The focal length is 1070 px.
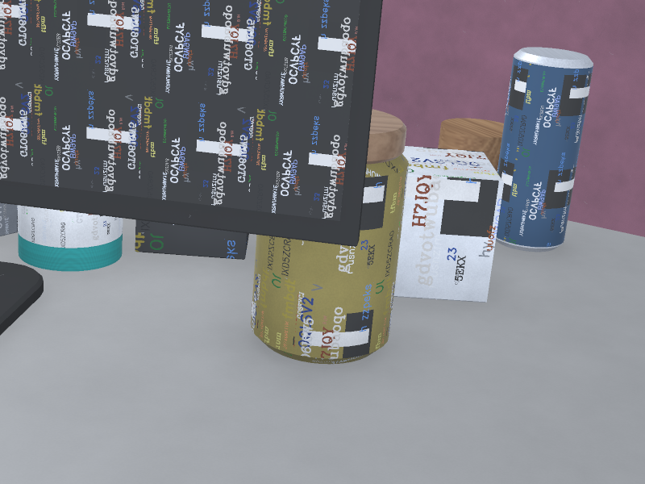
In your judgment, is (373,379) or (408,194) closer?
(373,379)

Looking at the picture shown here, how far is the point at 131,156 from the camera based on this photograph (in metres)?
0.49

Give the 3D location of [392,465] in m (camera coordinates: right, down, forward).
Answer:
(0.030, 0.096, 0.461)

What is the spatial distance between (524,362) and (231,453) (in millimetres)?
186

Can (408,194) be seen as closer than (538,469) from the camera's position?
No

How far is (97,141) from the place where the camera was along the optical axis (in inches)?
19.41

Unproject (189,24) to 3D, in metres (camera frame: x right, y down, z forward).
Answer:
(-0.059, -0.095, 0.470)

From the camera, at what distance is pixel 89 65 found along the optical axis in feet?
1.58

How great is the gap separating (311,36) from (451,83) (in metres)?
0.77

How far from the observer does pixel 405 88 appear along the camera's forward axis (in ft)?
4.06

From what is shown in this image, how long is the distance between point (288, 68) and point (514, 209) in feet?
1.00

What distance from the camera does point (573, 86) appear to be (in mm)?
701

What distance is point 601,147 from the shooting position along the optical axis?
1.15 metres

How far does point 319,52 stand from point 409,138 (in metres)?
0.79

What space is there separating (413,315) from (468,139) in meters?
0.20

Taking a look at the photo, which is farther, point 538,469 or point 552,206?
point 552,206

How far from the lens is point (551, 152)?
71.4 cm

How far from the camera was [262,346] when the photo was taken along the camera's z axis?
0.56m

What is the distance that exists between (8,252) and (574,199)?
2.311ft

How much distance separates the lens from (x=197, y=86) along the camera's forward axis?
47.8 centimetres

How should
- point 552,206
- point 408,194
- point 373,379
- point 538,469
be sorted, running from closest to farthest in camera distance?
point 538,469 < point 373,379 < point 408,194 < point 552,206

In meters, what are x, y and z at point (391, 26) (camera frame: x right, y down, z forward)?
(0.079, -0.247, 1.224)

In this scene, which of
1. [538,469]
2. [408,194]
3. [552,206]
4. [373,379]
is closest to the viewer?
[538,469]
